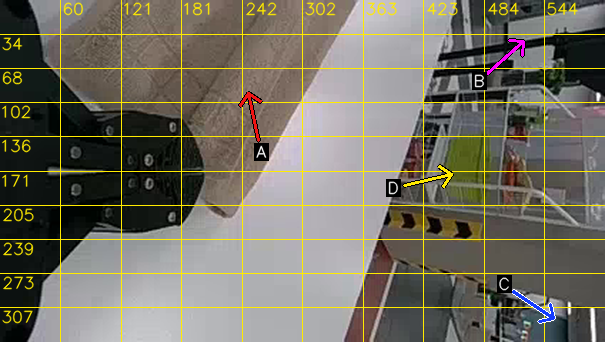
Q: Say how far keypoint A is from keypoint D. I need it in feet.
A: 5.2 feet
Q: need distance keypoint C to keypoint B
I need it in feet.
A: 39.2 feet
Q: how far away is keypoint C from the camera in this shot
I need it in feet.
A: 32.9 feet
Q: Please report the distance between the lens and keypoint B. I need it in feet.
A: 6.3 feet
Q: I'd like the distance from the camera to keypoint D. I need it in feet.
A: 5.3 feet
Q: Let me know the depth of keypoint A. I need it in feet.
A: 0.9 feet
